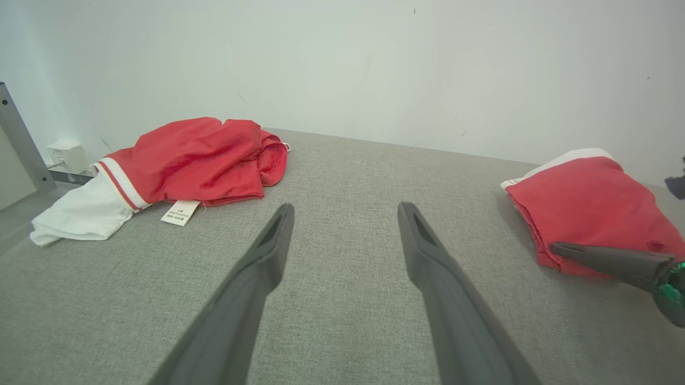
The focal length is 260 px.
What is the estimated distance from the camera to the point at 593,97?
0.571m

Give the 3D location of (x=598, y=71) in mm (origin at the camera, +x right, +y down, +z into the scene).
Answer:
(571, -297, 544)

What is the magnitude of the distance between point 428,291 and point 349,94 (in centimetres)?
62.4

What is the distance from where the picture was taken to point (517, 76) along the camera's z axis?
1.867 ft

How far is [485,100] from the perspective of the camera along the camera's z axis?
1.978ft

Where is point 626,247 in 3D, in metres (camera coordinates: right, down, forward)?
(0.247, 0.038, 0.212)

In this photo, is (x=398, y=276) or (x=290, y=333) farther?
(x=398, y=276)

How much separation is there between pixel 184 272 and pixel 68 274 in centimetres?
10.2

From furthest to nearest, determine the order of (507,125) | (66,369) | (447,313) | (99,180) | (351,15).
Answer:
(507,125)
(351,15)
(99,180)
(66,369)
(447,313)

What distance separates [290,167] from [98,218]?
0.215 meters

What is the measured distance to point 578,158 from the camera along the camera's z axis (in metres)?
0.286

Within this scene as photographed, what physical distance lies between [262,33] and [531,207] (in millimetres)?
626

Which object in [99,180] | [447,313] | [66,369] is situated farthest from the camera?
[99,180]

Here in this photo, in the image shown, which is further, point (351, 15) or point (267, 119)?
point (267, 119)

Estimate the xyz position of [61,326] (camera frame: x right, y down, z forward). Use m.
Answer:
(-0.212, 0.092, 0.183)

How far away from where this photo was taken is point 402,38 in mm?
557

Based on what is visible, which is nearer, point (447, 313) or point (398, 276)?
point (447, 313)

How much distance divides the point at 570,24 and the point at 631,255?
0.572 meters

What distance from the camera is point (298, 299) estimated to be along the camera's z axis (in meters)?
0.210

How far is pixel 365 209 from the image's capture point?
29.5 cm

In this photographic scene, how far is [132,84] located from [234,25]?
335 mm

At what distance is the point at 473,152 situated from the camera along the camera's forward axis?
66.9 cm

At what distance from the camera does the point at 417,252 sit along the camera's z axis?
81 millimetres
